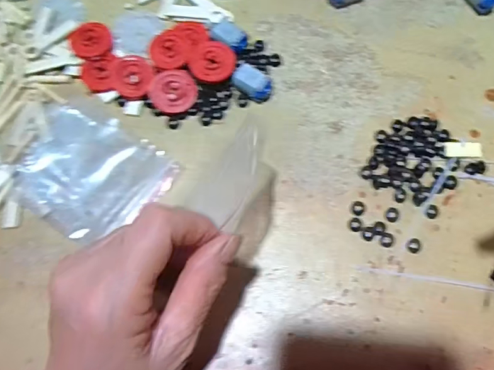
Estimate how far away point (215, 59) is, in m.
0.332
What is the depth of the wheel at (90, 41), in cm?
34.0
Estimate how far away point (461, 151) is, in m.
0.323
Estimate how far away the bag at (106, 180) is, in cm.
32.1
